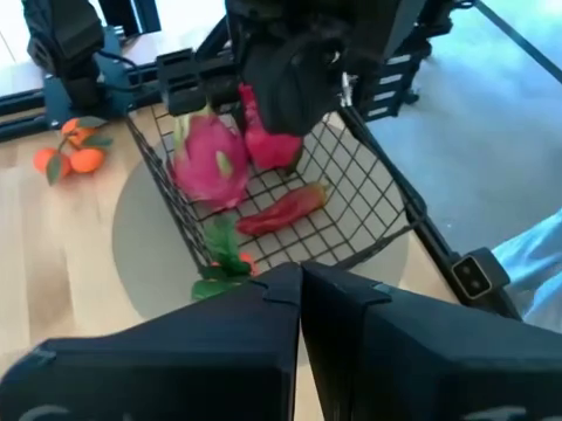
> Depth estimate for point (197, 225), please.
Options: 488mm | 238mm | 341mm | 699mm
488mm
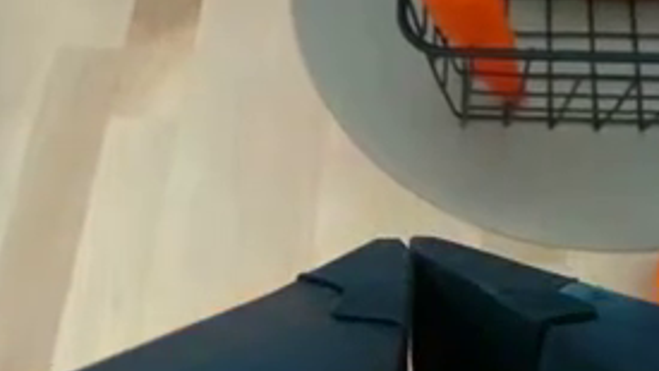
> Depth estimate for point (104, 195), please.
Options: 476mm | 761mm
476mm
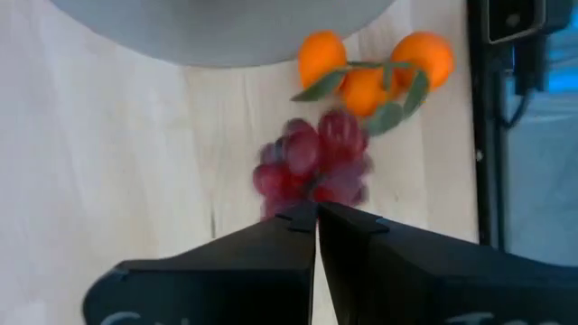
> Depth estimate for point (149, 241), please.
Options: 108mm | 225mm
225mm
